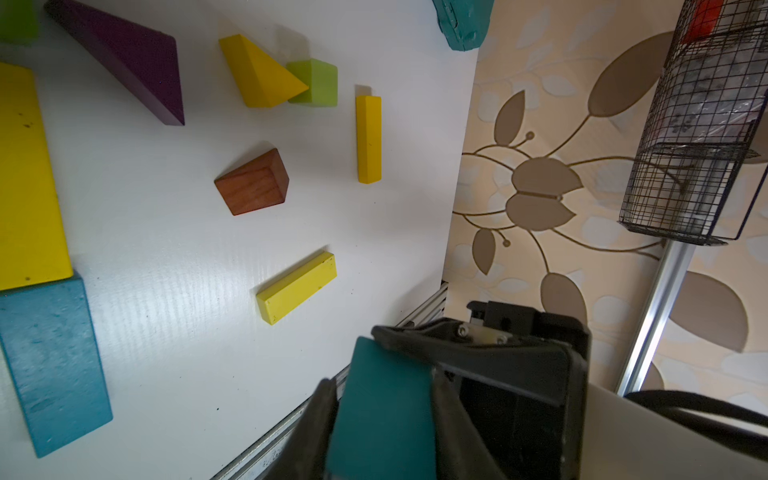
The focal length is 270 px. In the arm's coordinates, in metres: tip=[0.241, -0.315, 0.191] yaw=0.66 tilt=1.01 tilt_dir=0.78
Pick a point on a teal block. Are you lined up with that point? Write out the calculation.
Teal block: pixel (382, 437)
Spot straight below the gripper: (166, 267)
Gap right in the picture ~ -0.014 m (as if seen from straight overhead; perspective puts the point's pixel right of the landing spot)
Gap up in the picture ~ 0.001 m
Picture right, in the arm's axes = (cos(yaw), sin(yaw)) = (cos(0.66), sin(0.66)) = (0.790, 0.613)
Picture up, in the arm's axes = (-sin(yaw), cos(yaw)) = (-0.613, 0.790)
Move = gap right * picture right + gap up * picture up = -0.014 * (0.790, 0.613) + 0.001 * (-0.613, 0.790) = (-0.012, -0.008) m
Target = tip + move = (0.241, -0.315) + (-0.012, -0.008) = (0.229, -0.323) m
Distance to move = sqrt((-0.012)**2 + (-0.008)**2) = 0.014 m
Lined up (within 0.02 m)? 0.014 < 0.02, so yes
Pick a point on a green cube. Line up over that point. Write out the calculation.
Green cube: pixel (318, 74)
Spot straight below the gripper: (166, 267)
Gap right in the picture ~ 0.118 m
Gap up in the picture ~ 0.120 m
Picture right, in the arm's axes = (cos(yaw), sin(yaw)) = (cos(0.66), sin(0.66)) = (0.790, 0.613)
Picture up, in the arm's axes = (-sin(yaw), cos(yaw)) = (-0.613, 0.790)
Move = gap right * picture right + gap up * picture up = 0.118 * (0.790, 0.613) + 0.120 * (-0.613, 0.790) = (0.020, 0.167) m
Target = tip + move = (0.241, -0.315) + (0.020, 0.167) = (0.261, -0.148) m
Distance to move = sqrt(0.020**2 + 0.167**2) = 0.168 m
Lined up before the move (within 0.02 m)? 0.168 >= 0.02, so no
